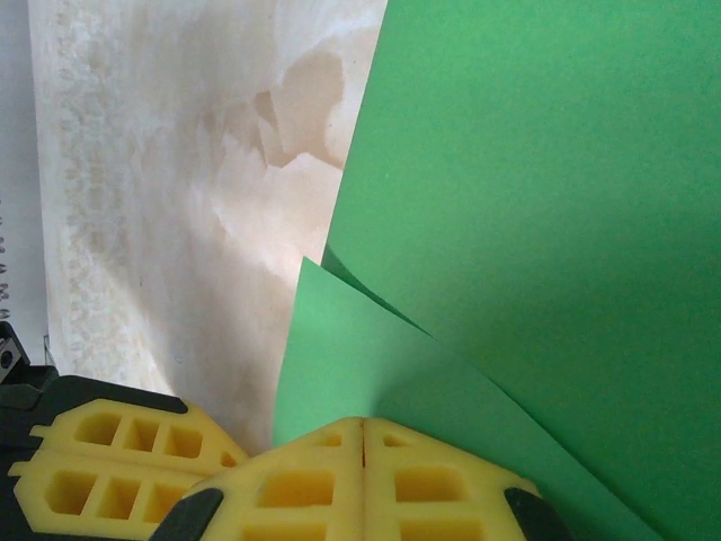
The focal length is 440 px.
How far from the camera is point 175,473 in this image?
12.2 cm

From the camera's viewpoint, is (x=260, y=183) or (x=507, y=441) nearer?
(x=507, y=441)

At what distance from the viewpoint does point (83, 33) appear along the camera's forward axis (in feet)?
0.92

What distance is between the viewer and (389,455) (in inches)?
2.89

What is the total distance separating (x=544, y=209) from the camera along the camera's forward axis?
0.217ft

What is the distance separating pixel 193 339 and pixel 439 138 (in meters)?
0.14

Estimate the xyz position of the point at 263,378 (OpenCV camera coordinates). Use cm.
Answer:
(-3.0, 3.2, 13.7)

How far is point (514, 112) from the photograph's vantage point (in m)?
0.07

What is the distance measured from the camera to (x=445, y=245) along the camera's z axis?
0.264 ft

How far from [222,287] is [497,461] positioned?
109mm

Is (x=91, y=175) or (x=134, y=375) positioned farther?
(x=91, y=175)

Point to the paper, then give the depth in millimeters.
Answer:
(541, 203), 66 millimeters

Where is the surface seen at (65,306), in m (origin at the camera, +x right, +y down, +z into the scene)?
(-0.284, 0.029, 0.422)

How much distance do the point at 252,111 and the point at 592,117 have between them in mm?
96

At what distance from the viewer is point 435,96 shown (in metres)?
0.08

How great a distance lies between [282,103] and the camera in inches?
4.58

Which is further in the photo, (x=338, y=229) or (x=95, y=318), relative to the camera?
(x=95, y=318)
